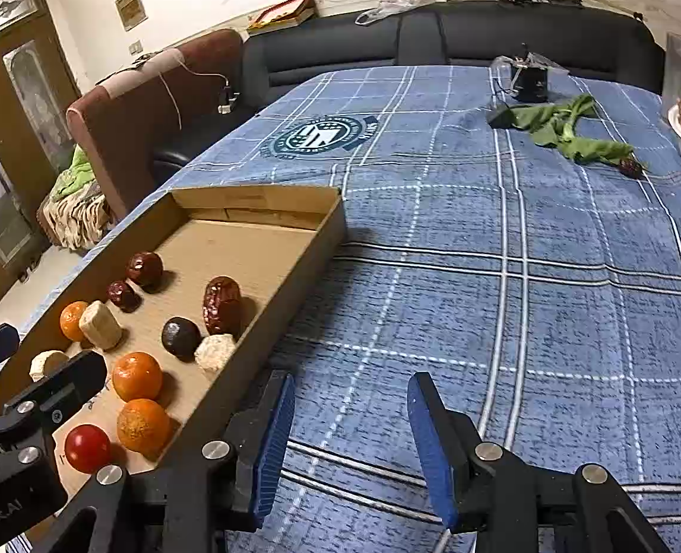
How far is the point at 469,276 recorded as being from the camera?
22.8 centimetres

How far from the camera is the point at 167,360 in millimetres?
219

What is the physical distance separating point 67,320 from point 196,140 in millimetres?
1351

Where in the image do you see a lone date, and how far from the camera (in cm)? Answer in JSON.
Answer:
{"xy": [632, 167], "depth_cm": 26.2}

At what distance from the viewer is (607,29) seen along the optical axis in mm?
774

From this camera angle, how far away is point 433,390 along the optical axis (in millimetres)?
103

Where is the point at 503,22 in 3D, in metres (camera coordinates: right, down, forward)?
(0.561, -0.891, 0.951)

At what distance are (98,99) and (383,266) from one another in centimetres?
149.7

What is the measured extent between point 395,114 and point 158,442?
457 millimetres

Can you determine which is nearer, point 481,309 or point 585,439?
point 585,439

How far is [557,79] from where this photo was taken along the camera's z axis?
47.9 centimetres

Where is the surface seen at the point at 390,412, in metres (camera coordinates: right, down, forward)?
(0.025, 0.069, 0.174)

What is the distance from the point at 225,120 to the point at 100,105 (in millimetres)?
576

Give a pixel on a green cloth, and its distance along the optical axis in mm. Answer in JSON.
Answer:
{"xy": [569, 123], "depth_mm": 351}

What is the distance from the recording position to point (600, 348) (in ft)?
0.547

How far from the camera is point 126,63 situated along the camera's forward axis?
6.851 feet

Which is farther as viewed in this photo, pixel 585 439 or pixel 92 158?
pixel 92 158

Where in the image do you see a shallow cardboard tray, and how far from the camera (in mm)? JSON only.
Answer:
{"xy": [317, 245], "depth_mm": 236}

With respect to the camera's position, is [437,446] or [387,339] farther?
[387,339]

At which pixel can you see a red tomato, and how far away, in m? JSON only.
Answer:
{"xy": [86, 447], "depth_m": 0.149}

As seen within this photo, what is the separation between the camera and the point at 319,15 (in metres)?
1.410
